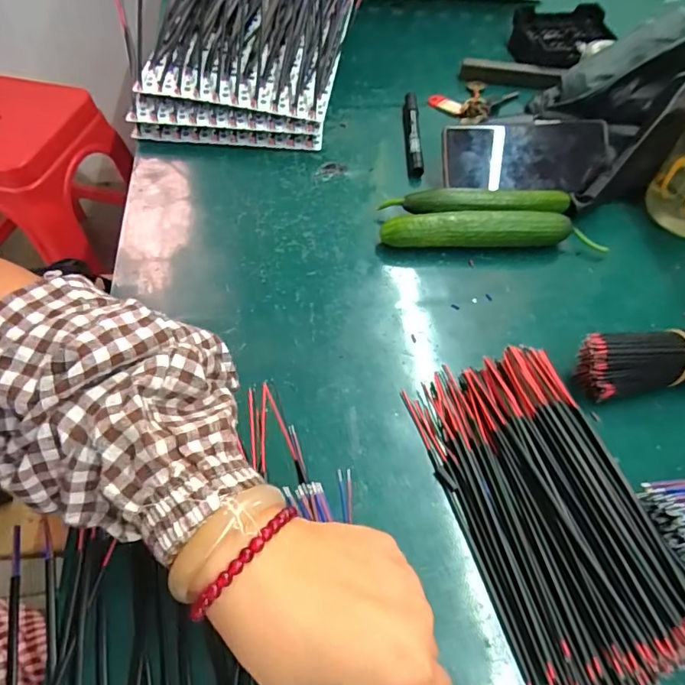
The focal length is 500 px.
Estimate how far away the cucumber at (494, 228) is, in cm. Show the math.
Edge pixels: (381, 244), (608, 247)
Real size parallel to the image plane: about 20.5 cm
Apparent size = sqrt((608 - 381)^2 + (247 - 244)^2) = 227 px
Depth = focal length * real size / apparent size = 500 * 20.5 / 227 = 45.2 cm
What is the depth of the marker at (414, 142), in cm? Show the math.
Edge pixels: (407, 93), (416, 180)
Real size parallel to the image plane: about 9.7 cm
Apparent size = sqrt((416 - 407)^2 + (180 - 93)^2) = 87 px
Depth = focal length * real size / apparent size = 500 * 9.7 / 87 = 55.7 cm
